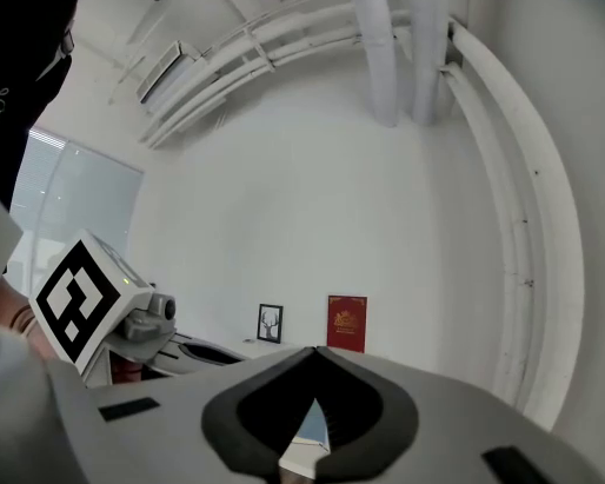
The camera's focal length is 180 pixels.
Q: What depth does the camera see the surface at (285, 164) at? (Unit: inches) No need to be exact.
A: ~46 inches
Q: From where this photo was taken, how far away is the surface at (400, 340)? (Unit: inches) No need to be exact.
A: ~24 inches
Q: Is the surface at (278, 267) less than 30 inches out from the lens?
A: No
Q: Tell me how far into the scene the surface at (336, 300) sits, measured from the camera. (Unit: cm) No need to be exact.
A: ~75 centimetres
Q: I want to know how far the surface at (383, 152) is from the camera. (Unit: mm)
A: ~885 millimetres
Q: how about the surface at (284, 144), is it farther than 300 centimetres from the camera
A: No
